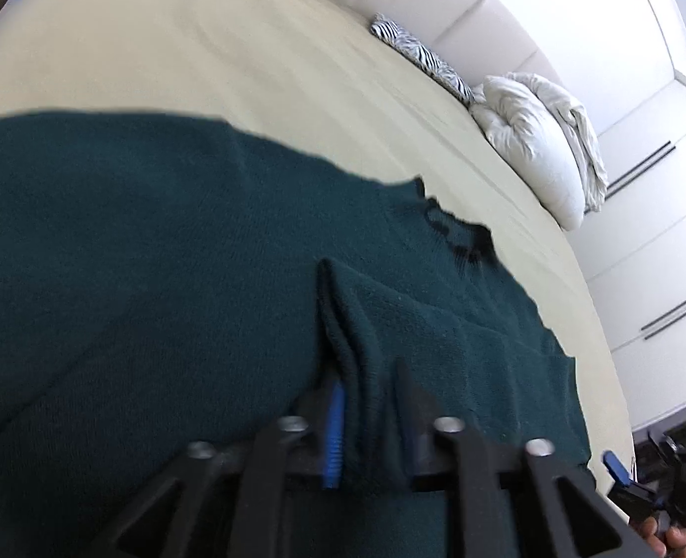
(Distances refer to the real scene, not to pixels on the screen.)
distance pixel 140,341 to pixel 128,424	27 mm
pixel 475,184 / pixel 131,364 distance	495 mm
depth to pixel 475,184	444 mm
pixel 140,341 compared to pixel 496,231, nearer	pixel 140,341
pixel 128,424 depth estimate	67 mm
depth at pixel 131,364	76 mm
